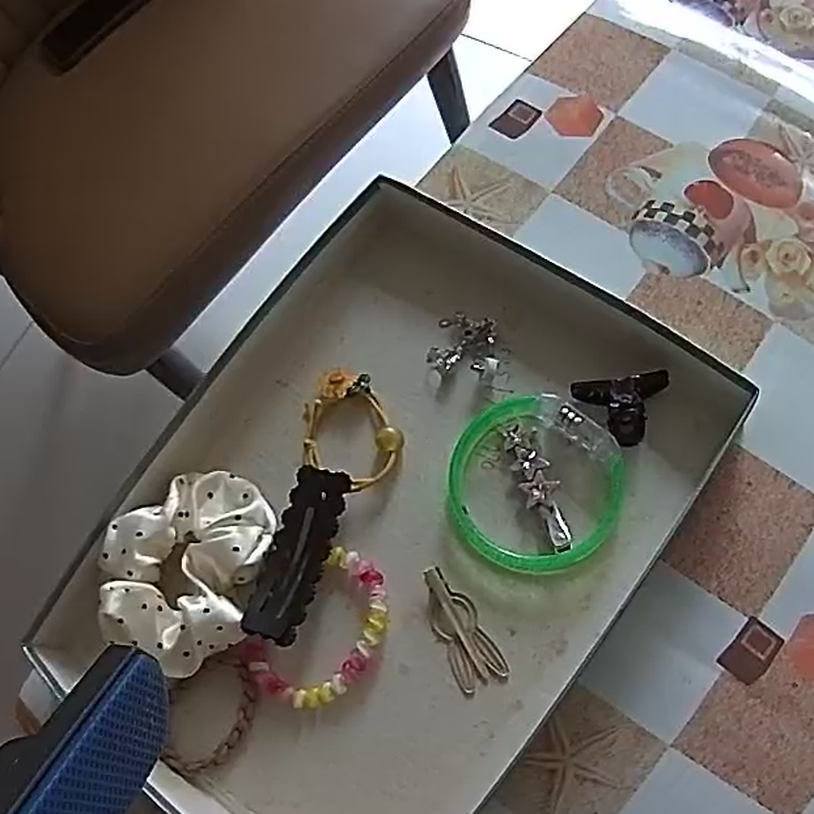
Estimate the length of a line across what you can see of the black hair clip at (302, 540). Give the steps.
Actual size ≈ 8.1 cm
Edges: (263, 640), (330, 470)
Size in pixels = √((330 − 263)² + (640 − 470)²) = 183 px
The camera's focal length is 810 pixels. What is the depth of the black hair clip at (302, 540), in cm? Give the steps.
Distance from the camera = focal length × actual size ÷ size in pixels = 810 × 8.1 ÷ 183 = 35.9 cm
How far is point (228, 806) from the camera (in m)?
0.326
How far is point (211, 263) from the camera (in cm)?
60.0
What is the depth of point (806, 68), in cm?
42.5
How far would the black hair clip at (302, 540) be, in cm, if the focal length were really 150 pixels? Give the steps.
Distance from the camera = focal length × actual size ÷ size in pixels = 150 × 8.1 ÷ 183 = 6.6 cm
